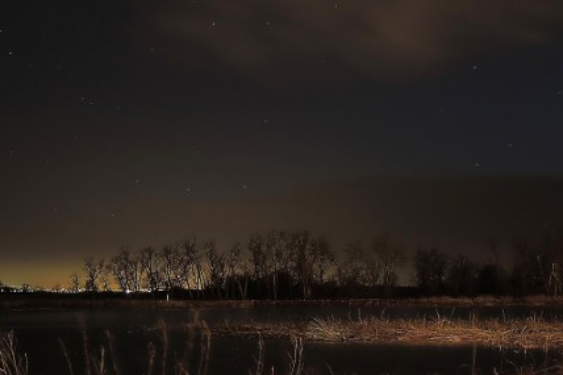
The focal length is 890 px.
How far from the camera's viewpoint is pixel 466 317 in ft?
170

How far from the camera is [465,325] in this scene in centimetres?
3443

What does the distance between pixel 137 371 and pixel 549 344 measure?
13.2m

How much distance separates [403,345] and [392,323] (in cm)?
893

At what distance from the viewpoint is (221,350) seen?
30110 millimetres

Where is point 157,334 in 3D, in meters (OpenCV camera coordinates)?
(-5.60, 6.67, 39.96)

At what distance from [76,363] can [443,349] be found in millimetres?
11379

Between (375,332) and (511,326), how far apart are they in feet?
17.7

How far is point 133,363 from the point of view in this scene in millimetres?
26522

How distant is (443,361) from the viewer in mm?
24066

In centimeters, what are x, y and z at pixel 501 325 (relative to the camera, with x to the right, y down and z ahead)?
(880, 553, 3505)

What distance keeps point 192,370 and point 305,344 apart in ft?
30.8

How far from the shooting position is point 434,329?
32231 millimetres

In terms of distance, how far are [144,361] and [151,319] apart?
33.0 meters

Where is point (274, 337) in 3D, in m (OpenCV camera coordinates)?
(-0.29, 6.06, 35.57)

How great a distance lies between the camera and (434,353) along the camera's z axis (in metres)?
26.5

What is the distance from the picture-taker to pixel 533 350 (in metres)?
25.9

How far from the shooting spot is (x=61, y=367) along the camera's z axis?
26.0 metres
